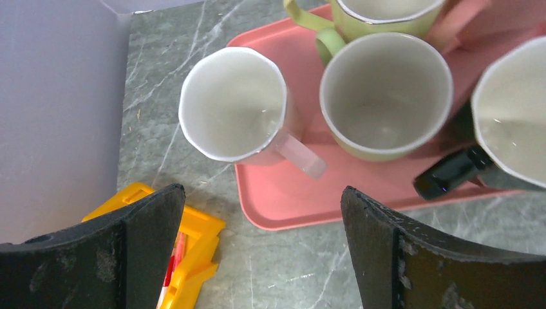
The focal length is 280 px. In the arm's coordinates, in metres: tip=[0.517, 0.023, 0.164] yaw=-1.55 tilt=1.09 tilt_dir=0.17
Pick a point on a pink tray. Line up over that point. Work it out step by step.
Pink tray: pixel (289, 201)
Where the gripper would land: (303, 198)
Error right in the picture ≈ -0.015 m
Error up in the picture ≈ -0.003 m
Picture right, in the arm's axes = (cos(yaw), sin(yaw)) = (cos(-1.55), sin(-1.55)) = (0.021, -1.000)
Picture up, in the arm's axes = (-sin(yaw), cos(yaw)) = (1.000, 0.021)
Move = error right × picture right + error up × picture up = -0.015 × (0.021, -1.000) + (-0.003) × (1.000, 0.021) = (-0.003, 0.015) m
Goal = tip + move = (0.517, 0.023) + (-0.003, 0.015) = (0.514, 0.038) m
Length of the move = √((-0.003)² + 0.015²) = 0.015 m
Lined up before the move (within 0.02 m)? 0.015 < 0.02, so yes
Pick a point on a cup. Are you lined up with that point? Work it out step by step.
Cup: pixel (385, 94)
Where the gripper would land: (303, 198)
Error right in the picture ≈ 0.081 m
Error up in the picture ≈ 0.092 m
Picture right, in the arm's axes = (cos(yaw), sin(yaw)) = (cos(-1.55), sin(-1.55)) = (0.021, -1.000)
Picture up, in the arm's axes = (-sin(yaw), cos(yaw)) = (1.000, 0.021)
Move = error right × picture right + error up × picture up = 0.081 × (0.021, -1.000) + 0.092 × (1.000, 0.021) = (0.094, -0.079) m
Goal = tip + move = (0.517, 0.023) + (0.094, -0.079) = (0.611, -0.056) m
Length of the move = √(0.094² + (-0.079)²) = 0.123 m
Lined up (within 0.02 m)? 0.123 ≥ 0.02, so no
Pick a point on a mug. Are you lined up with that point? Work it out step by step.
Mug: pixel (241, 125)
Where the gripper would land: (303, 198)
Error right in the picture ≈ -0.059 m
Error up in the picture ≈ 0.072 m
Picture right, in the arm's axes = (cos(yaw), sin(yaw)) = (cos(-1.55), sin(-1.55)) = (0.021, -1.000)
Picture up, in the arm's axes = (-sin(yaw), cos(yaw)) = (1.000, 0.021)
Move = error right × picture right + error up × picture up = -0.059 × (0.021, -1.000) + 0.072 × (1.000, 0.021) = (0.071, 0.061) m
Goal = tip + move = (0.517, 0.023) + (0.071, 0.061) = (0.588, 0.084) m
Length of the move = √(0.071² + 0.061²) = 0.094 m
Lined up (within 0.02 m)? 0.094 ≥ 0.02, so no
